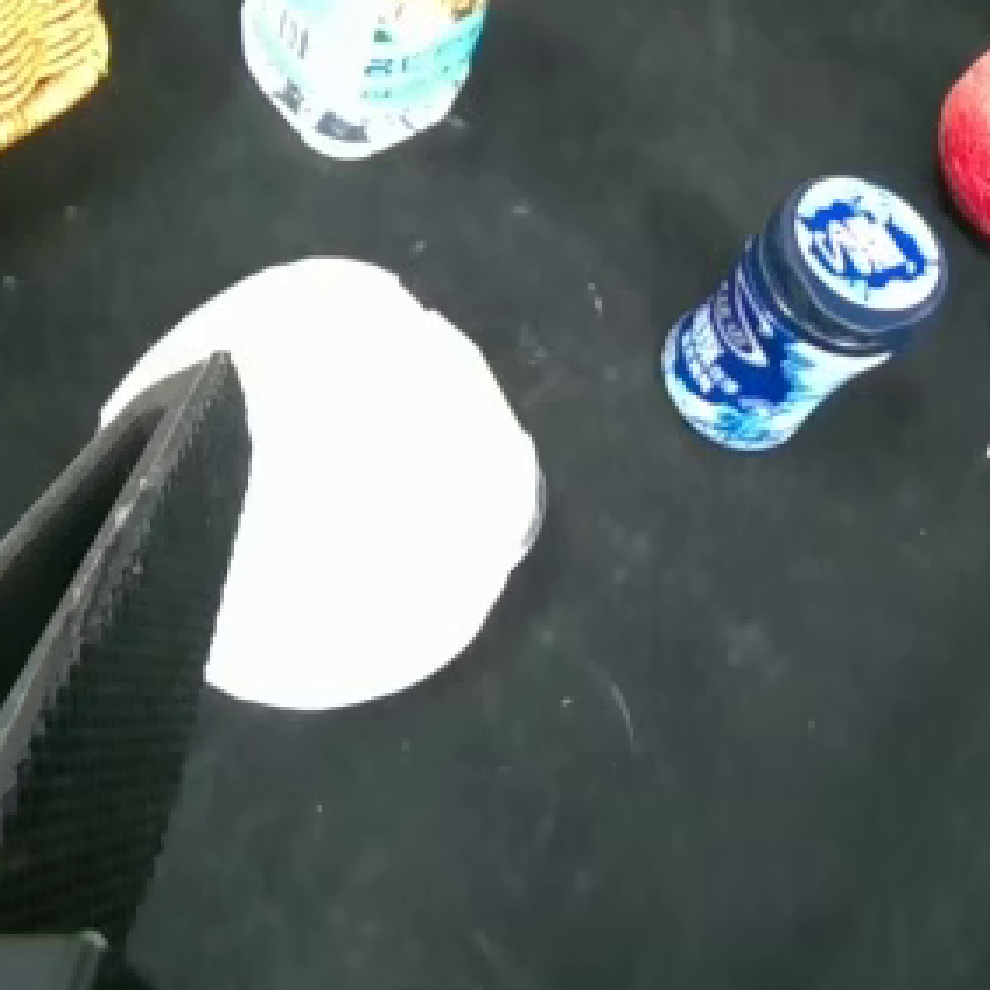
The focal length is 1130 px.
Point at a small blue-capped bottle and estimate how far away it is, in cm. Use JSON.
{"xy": [830, 288], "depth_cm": 27.7}
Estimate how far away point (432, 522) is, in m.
0.276
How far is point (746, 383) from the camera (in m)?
0.314
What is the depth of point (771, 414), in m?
0.322
